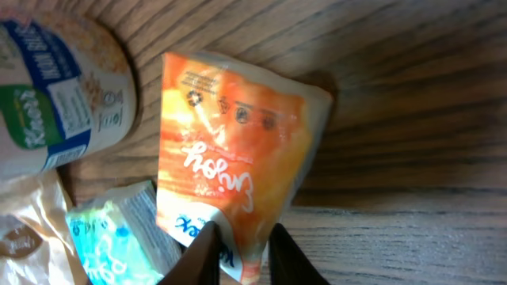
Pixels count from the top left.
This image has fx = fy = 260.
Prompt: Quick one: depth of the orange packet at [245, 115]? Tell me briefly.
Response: The depth is 3.0 inches.

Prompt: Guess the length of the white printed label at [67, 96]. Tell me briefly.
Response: My estimate is 0.8 inches.

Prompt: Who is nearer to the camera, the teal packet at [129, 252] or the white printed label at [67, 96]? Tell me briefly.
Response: The white printed label is nearer.

